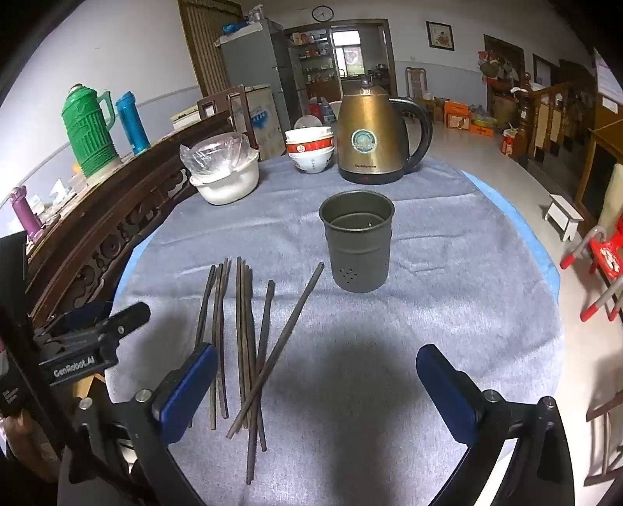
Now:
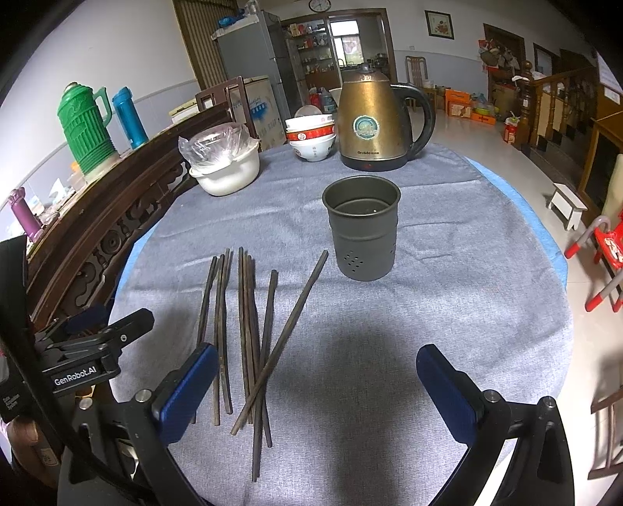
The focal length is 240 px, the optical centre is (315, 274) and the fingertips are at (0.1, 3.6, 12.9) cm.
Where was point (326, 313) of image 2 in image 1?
[321, 323]
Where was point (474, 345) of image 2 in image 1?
[464, 356]
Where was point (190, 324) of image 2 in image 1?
[188, 331]
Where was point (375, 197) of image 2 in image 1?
[371, 211]
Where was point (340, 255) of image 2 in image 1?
[335, 268]
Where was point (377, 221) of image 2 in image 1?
[372, 235]
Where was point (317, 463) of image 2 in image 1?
[310, 468]
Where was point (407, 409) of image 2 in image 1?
[398, 418]
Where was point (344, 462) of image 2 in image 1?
[336, 467]
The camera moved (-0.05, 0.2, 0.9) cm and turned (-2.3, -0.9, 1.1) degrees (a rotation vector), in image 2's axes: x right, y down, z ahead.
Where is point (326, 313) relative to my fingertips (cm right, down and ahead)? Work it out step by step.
In image 1: (321, 323)
Lens distortion: small
Without the rotation = (321, 323) rotated by (2.3, 0.9, -1.1) degrees = (326, 313)
Shift in x = 326 − 326 = 0 px, too small to triangulate
Depth by eye ≈ 26.7 cm
Right of the camera = (x − centre x) × depth ÷ focal length = (326 − 315) × 26.7 ÷ 240 = 1.2 cm
Down from the camera = (y − centre y) × depth ÷ focal length = (313 − 274) × 26.7 ÷ 240 = 4.3 cm
Offset = (right, down, depth) − fingertips = (1.2, 4.3, 26.7) − (0.1, 3.6, 12.9) = (1.1, 0.7, 13.8) cm
Is that point where the fingertips would close? no
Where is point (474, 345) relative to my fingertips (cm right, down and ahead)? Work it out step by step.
In image 1: (464, 356)
Lens distortion: too large to triangulate
Depth by eye ≈ 20.3 cm
Right of the camera ≈ 16.7 cm
Down from the camera ≈ 7.4 cm
Offset = (right, down, depth) − fingertips = (16.7, 7.4, 20.3) − (0.1, 3.6, 12.9) = (16.6, 3.8, 7.4) cm
Is that point where the fingertips would close? no
